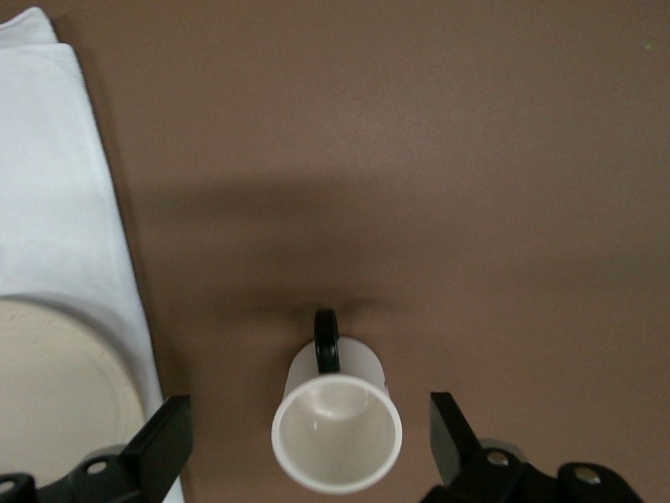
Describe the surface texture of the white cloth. The white cloth looks soft and plain, with no printed pattern.
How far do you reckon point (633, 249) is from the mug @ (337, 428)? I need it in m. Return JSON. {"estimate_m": 0.308}
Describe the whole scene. A white mug with a black handle lies on a brown surface, its open end facing the camera. To the left are a white cloth and a round, cream-coloured plate. Two black gripper fingers reach in from the bottom of the view.
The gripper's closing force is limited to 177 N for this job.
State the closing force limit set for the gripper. 177 N
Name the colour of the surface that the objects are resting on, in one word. Brown
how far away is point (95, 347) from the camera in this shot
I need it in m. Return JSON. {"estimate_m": 0.359}
